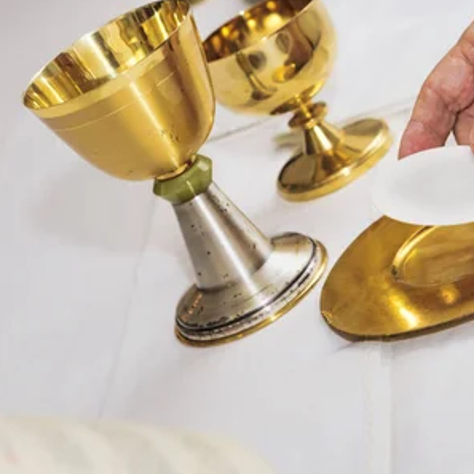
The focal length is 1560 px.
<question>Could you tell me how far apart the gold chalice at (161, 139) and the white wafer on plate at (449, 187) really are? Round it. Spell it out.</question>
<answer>Five inches</answer>
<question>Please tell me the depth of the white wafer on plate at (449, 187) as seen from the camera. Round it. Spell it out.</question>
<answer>Twenty-eight inches</answer>
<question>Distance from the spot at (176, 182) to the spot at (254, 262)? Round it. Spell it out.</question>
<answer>Two inches</answer>
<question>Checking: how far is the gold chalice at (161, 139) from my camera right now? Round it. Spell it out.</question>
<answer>Twenty-nine inches</answer>
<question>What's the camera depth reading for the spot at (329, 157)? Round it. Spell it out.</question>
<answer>Thirty-three inches</answer>
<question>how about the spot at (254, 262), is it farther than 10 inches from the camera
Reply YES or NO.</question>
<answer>YES</answer>
